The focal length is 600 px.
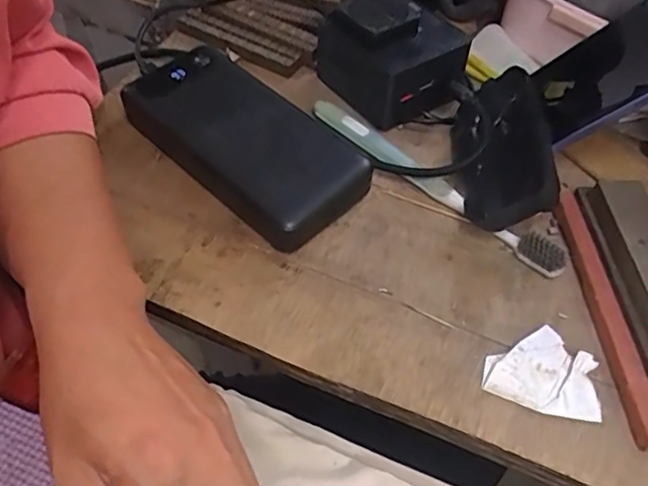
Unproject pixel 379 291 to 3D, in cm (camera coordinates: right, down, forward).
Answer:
(3.0, 2.6, 31.6)

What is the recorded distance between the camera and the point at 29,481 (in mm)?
277

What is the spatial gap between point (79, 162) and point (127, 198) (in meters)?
0.040

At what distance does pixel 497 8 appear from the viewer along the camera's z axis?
1.570ft

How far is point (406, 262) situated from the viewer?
1.078ft

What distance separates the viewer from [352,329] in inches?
11.91

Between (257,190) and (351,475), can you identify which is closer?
(351,475)

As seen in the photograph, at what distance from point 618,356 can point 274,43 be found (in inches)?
11.78

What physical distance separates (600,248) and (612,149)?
3.90 inches

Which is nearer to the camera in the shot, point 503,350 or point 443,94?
point 503,350

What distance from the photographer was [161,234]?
33.2cm

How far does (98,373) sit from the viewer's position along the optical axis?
0.236 m

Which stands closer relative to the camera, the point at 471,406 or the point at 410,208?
the point at 471,406

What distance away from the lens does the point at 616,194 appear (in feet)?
1.062

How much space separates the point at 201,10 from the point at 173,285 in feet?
0.782

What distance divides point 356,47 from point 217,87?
90 millimetres

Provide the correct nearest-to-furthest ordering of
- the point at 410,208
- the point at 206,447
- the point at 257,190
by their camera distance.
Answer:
the point at 206,447 → the point at 257,190 → the point at 410,208

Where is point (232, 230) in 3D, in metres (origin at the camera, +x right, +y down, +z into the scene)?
(-0.052, -0.007, 0.337)

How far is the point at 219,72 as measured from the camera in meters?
0.379

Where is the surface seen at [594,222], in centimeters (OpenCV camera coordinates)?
(15.2, -1.2, 33.6)

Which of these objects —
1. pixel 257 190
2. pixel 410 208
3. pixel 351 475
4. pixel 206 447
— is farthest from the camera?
pixel 410 208

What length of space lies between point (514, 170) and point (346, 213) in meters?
0.102

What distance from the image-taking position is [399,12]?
1.215 feet
